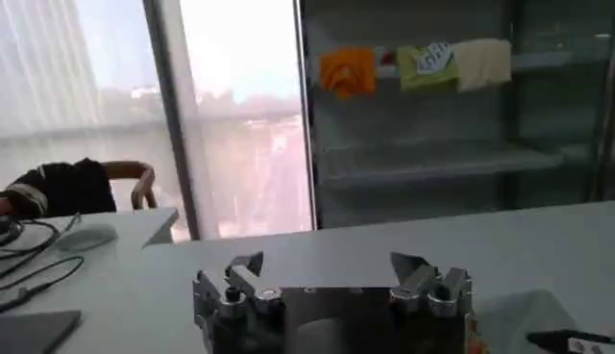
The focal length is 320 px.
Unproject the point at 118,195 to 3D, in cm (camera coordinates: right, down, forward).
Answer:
(-107.2, 8.3, 177.8)

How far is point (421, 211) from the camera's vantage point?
157.4 centimetres

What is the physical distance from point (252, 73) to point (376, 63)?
75.4 centimetres

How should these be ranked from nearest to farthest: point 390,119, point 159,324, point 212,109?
point 159,324
point 390,119
point 212,109

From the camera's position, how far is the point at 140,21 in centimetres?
157.3

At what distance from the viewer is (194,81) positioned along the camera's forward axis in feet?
5.338

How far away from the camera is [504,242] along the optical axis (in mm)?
508

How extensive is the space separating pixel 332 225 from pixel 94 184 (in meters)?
1.175

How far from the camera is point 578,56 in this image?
1.074 meters

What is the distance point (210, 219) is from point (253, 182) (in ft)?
1.143

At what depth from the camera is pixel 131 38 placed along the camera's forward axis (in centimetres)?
159.7

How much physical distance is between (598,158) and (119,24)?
83.29 inches

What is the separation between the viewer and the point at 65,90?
167.3 cm

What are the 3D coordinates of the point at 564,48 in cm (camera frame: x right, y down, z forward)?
(91.9, -47.5, 112.9)

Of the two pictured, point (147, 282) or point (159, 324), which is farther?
point (147, 282)

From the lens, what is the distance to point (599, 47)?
3.292 ft

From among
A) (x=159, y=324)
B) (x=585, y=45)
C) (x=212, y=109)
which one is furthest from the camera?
(x=212, y=109)

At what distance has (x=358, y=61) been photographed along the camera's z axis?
1034mm

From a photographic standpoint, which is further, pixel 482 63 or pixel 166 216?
pixel 482 63

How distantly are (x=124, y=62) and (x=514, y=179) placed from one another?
2.017m

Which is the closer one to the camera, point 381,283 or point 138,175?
point 381,283

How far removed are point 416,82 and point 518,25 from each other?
0.708 m

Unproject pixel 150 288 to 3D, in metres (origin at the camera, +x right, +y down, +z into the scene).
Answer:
(-0.236, 0.160, 0.470)
